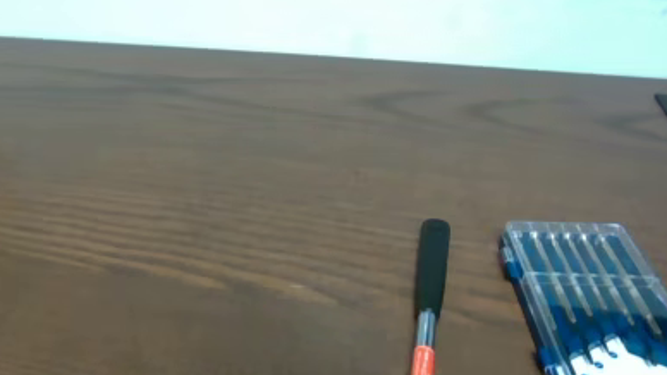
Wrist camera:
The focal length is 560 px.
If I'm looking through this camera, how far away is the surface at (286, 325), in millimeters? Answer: 289
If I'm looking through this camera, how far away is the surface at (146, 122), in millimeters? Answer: 471
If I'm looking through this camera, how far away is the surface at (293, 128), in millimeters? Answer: 471
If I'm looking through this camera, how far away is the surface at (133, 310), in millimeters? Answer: 291
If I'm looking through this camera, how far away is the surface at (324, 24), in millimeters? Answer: 587
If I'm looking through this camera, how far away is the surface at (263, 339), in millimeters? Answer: 280
